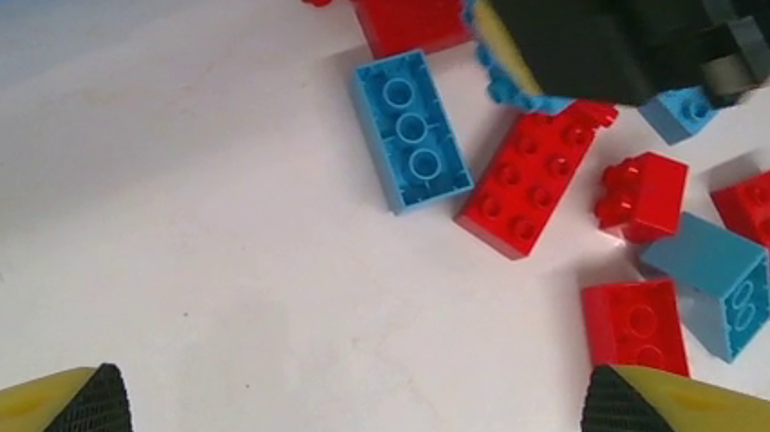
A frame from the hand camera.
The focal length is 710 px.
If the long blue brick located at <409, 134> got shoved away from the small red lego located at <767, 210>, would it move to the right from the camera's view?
no
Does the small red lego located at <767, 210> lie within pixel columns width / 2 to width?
yes
